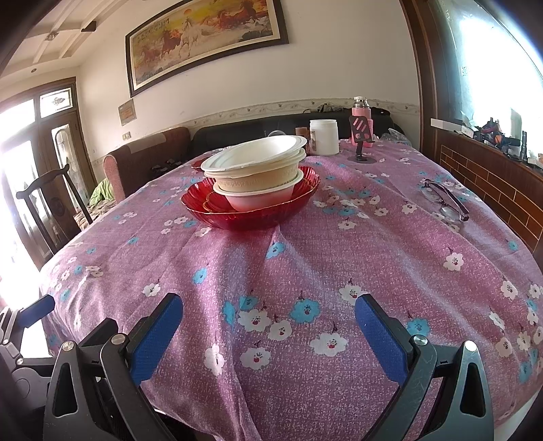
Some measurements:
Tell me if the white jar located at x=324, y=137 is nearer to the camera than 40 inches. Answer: yes
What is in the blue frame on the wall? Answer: The frame is dark, not blue; it holds a picture.
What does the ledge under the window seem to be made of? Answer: Its front seems to be made of brown tiles or bricks.
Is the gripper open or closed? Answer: The gripper is open.
